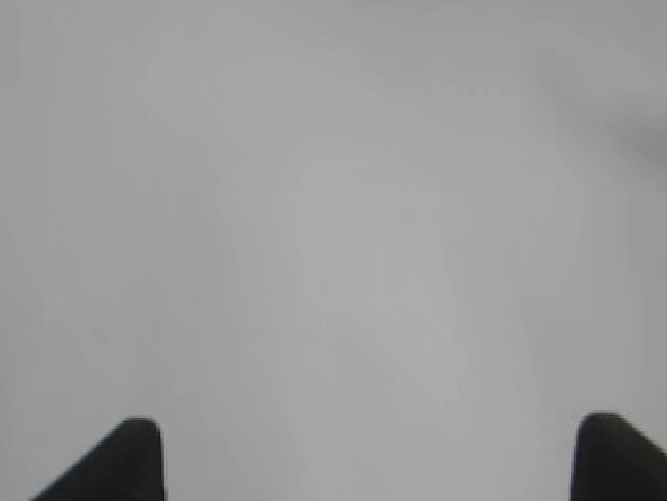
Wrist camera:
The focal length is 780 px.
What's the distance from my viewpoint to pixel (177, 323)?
around 44.2 cm

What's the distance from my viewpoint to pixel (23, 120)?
around 57.1 cm

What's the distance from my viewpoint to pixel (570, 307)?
around 42.9 cm

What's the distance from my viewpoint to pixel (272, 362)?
around 42.0 cm

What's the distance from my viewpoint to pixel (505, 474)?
around 37.0 cm

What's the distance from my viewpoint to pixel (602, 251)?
around 45.3 cm

